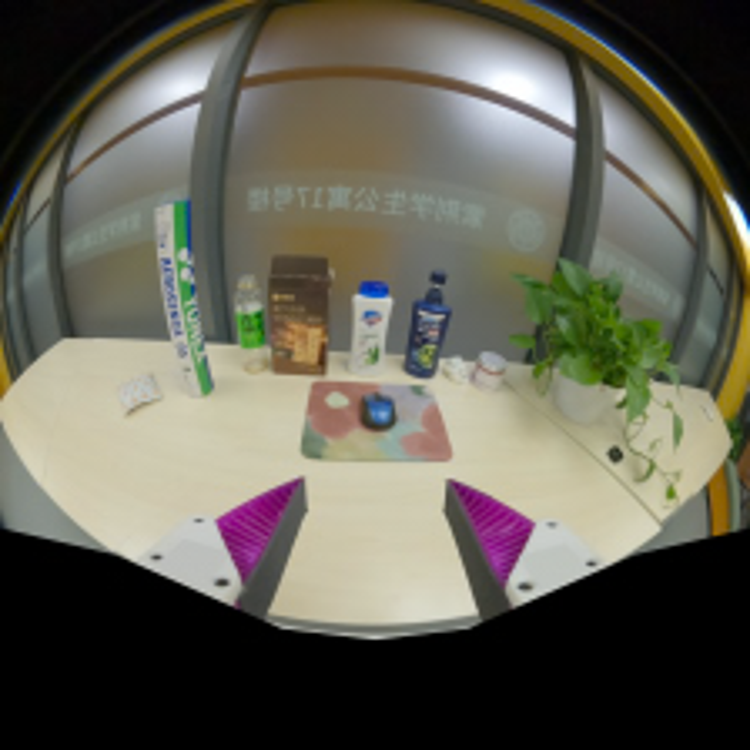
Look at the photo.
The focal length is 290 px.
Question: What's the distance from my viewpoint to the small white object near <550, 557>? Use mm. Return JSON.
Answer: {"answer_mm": 70}

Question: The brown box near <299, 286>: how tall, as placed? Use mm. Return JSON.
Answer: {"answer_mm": 244}

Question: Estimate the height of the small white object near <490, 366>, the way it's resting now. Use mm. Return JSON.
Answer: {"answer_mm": 71}

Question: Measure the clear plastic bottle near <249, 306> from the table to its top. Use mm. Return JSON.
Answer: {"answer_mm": 207}

